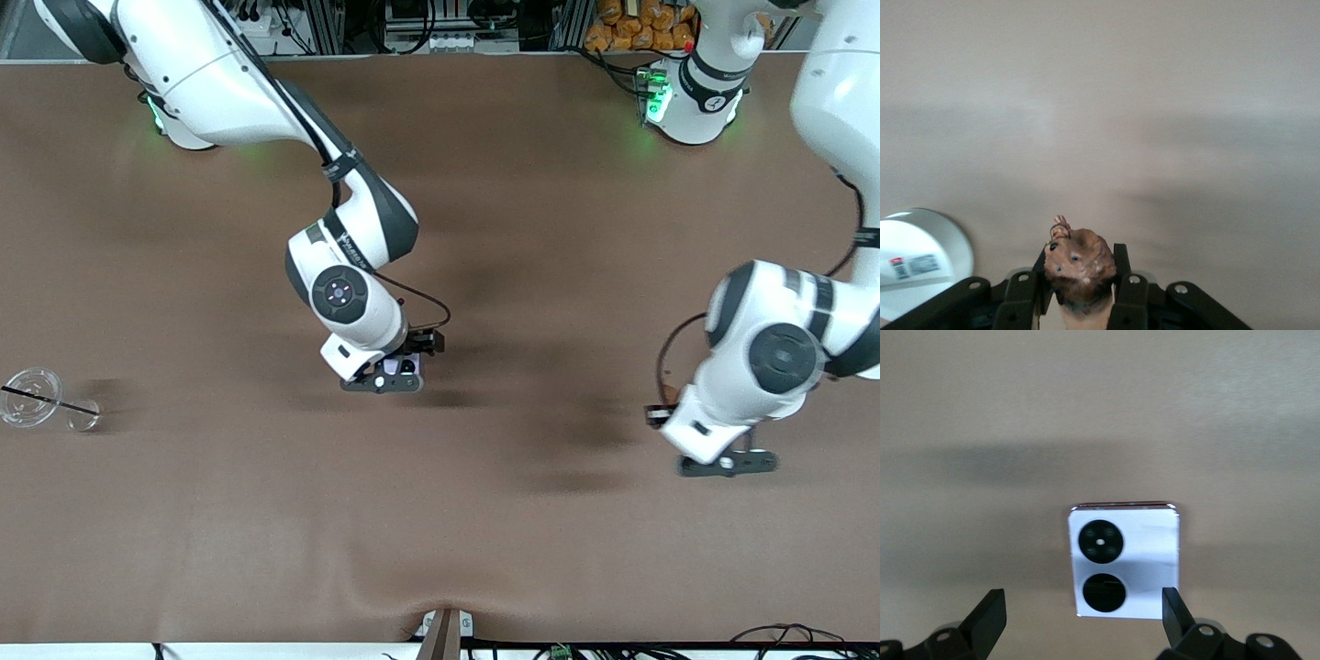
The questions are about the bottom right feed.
TCP line-up move for the phone at (x=1124, y=560) = 1.1 inches to the right and 0.5 inches up
axial distance tip to the phone at (x=1124, y=560) = 0.9 inches
